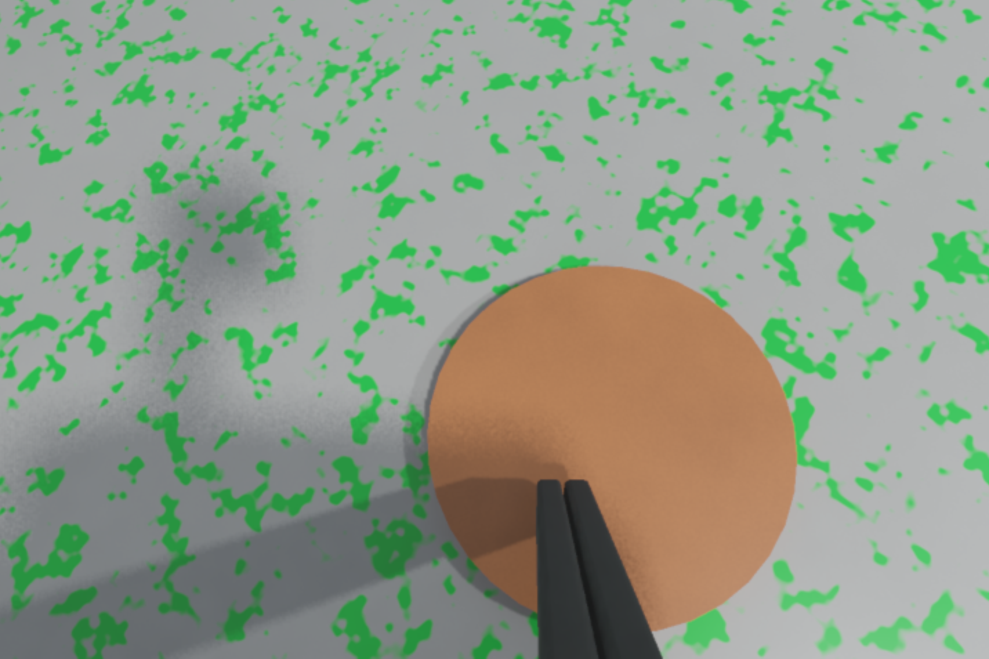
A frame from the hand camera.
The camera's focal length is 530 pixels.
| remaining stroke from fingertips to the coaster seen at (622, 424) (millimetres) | 13 |
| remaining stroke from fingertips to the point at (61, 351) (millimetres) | 44 |
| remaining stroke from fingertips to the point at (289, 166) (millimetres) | 76 |
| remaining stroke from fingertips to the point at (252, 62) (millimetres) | 105 |
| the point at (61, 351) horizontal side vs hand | left |
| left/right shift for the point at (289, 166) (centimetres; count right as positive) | -9.0 |
